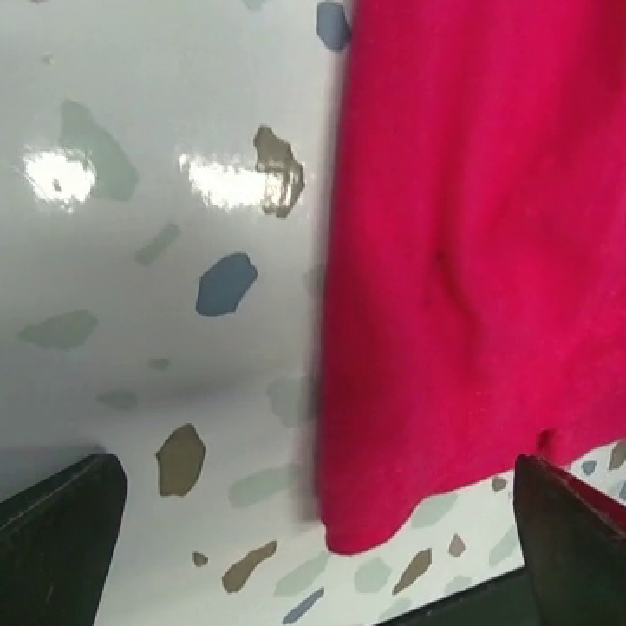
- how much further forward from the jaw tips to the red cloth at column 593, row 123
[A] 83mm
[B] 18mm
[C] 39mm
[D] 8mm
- A
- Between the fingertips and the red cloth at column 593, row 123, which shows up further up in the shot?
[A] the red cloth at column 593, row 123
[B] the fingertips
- A
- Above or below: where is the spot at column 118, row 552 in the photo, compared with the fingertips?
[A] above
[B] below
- B
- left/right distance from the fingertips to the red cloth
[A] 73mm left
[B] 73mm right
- B
